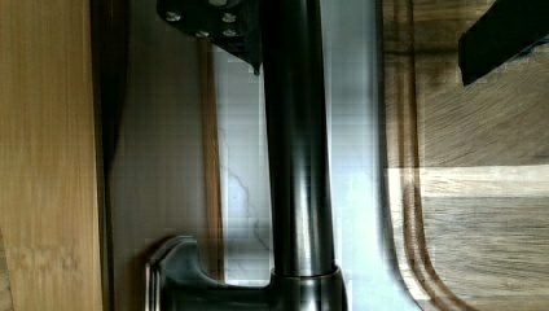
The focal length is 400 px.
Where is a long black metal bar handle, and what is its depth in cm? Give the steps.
Pixel: (289, 180)
Endpoints: (268, 139), (325, 135)
Apparent span = sqrt((325 - 268)^2 + (139 - 135)^2) = 57 px
Physical span ≈ 1.9 cm
Depth = focal length * physical span / apparent span = 400 * 1.9 / 57 = 13.3 cm
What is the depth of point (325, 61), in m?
0.21
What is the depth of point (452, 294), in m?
0.19
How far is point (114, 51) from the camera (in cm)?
10.6
